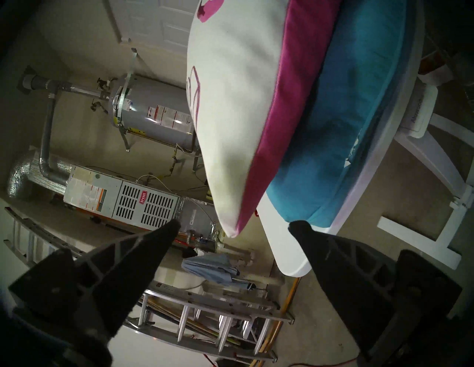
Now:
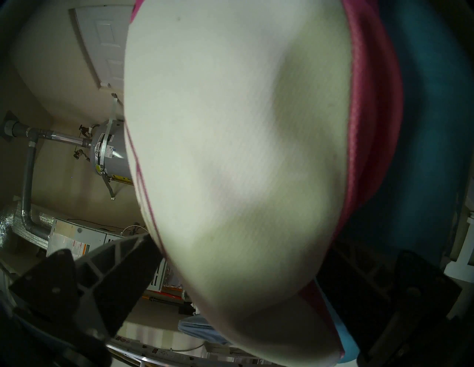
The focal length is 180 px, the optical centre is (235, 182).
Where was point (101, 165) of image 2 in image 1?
[118, 117]
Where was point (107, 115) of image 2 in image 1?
[125, 69]
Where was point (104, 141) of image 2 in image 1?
[122, 95]
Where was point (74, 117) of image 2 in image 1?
[92, 70]
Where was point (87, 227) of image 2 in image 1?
[104, 174]
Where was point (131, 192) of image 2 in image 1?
[146, 145]
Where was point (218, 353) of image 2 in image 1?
[212, 293]
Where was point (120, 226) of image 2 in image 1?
[135, 175]
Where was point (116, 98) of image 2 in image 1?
[136, 53]
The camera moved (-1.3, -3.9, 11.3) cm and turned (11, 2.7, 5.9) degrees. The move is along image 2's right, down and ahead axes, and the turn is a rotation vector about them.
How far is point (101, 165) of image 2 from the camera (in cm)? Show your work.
Same point in image 1: (118, 117)
Lens distortion: too large to triangulate
Estimated depth ≈ 162.4 cm
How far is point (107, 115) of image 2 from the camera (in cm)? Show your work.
Same point in image 1: (125, 69)
Lens distortion: too large to triangulate
Estimated depth ≈ 179.0 cm
